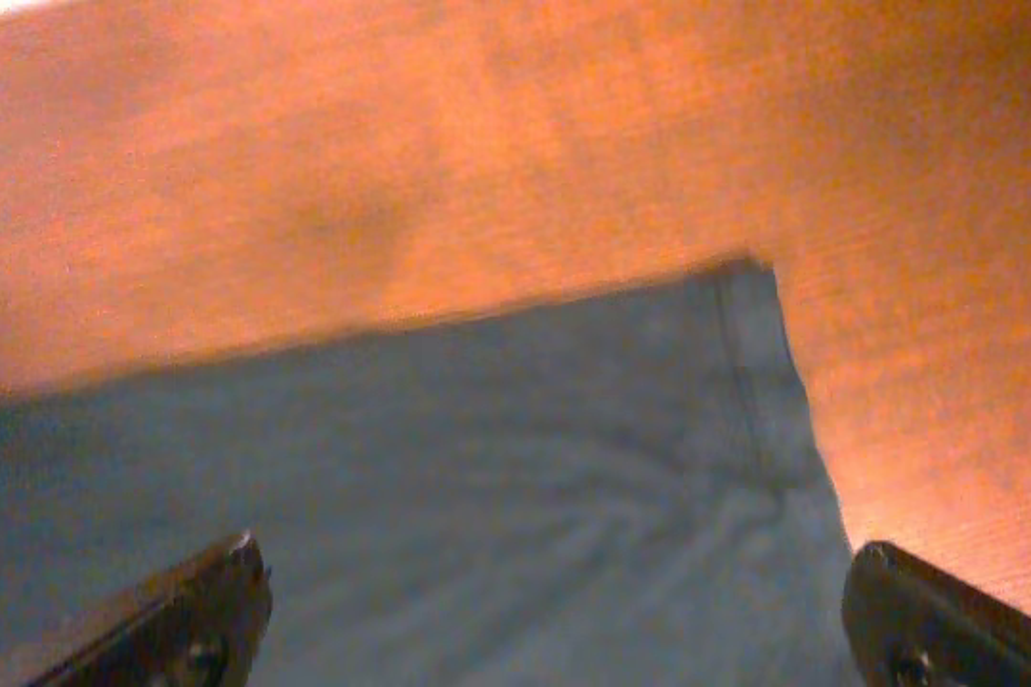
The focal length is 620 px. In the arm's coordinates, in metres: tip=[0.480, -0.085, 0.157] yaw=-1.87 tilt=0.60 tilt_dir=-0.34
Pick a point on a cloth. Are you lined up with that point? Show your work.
Cloth: pixel (526, 485)
Where the gripper would land if lowered straight down: (547, 491)
Error right in the picture ≈ -0.008 m
Error up in the picture ≈ 0.003 m
Picture right, in the arm's axes = (cos(yaw), sin(yaw)) = (cos(-1.87), sin(-1.87)) = (-0.295, -0.956)
Picture up, in the arm's axes = (-sin(yaw), cos(yaw)) = (0.956, -0.295)
Move = error right × picture right + error up × picture up = -0.008 × (-0.295, -0.956) + 0.003 × (0.956, -0.295) = (0.005, 0.007) m
Target = tip + move = (0.480, -0.085) + (0.005, 0.007) = (0.485, -0.078) m
Length of the move = √(0.005² + 0.007²) = 0.009 m
Lined up (within 0.02 m)? 0.009 < 0.02, so yes
